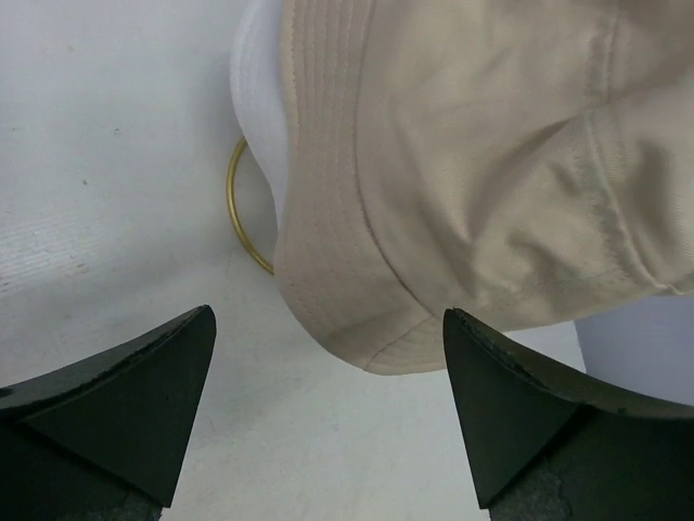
Q1. Estimate depth: pixel [631, 29].
A1. roughly 13.0 centimetres

Q2. Estimate depth: pixel [153, 242].
A2. roughly 27.6 centimetres

Q3. Estimate depth: pixel [487, 248].
A3. roughly 14.2 centimetres

Q4. Estimate depth: pixel [25, 110].
A4. roughly 24.0 centimetres

Q5. Estimate depth: pixel [158, 343].
A5. roughly 10.5 centimetres

Q6. Estimate depth: pixel [272, 140].
A6. roughly 21.9 centimetres

Q7. Say the depth of pixel [223, 375].
A7. roughly 29.7 centimetres

Q8. how far between pixel [223, 375] and pixel [25, 110]
A8. roughly 20.0 centimetres

